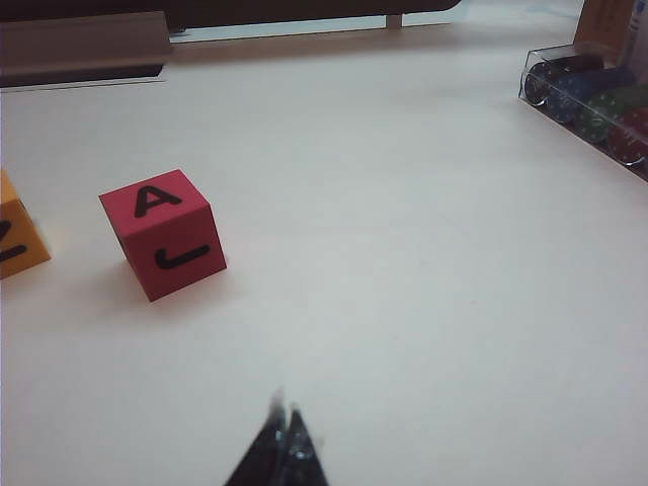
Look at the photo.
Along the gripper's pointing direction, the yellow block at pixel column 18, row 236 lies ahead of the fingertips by 7.3 inches.
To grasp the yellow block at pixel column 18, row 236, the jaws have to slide left.
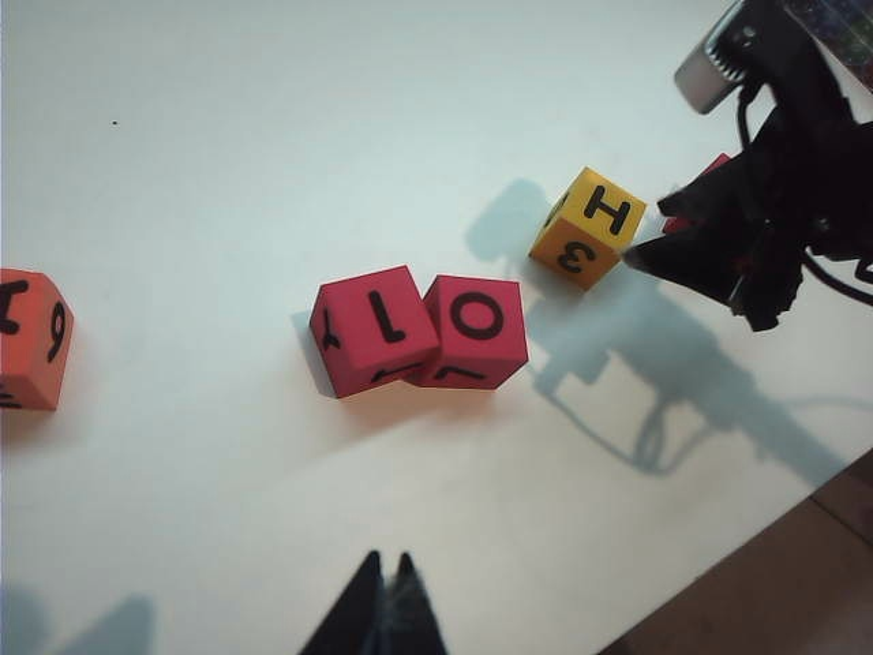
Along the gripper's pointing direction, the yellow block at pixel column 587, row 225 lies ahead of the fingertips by 12.4 inches.
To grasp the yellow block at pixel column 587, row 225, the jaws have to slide right.
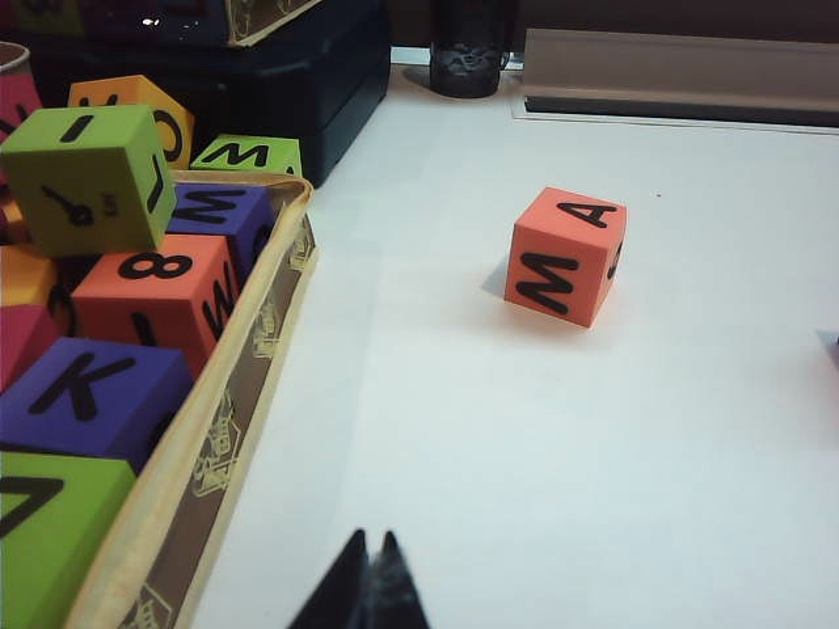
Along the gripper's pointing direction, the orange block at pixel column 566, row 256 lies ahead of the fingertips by 8.6 inches.
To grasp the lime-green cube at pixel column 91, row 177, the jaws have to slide left.
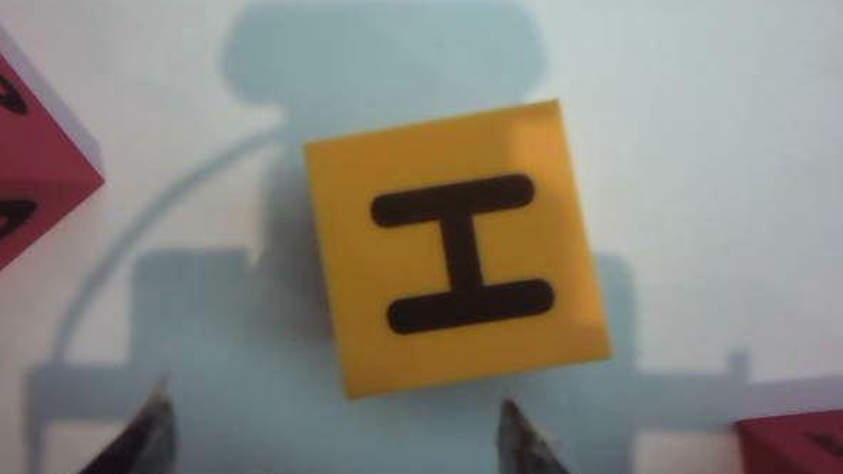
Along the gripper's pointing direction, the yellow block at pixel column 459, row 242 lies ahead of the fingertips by 1.3 inches.
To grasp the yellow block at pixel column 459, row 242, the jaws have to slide right.
